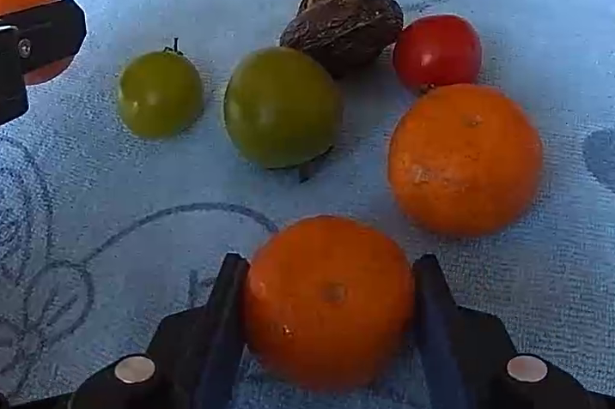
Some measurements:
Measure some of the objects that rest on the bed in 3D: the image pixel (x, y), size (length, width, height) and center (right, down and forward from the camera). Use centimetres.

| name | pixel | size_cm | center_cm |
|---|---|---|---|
| green tomato | [282, 109] | [3.1, 2.5, 3.0] | [-0.5, -2.2, 14.7] |

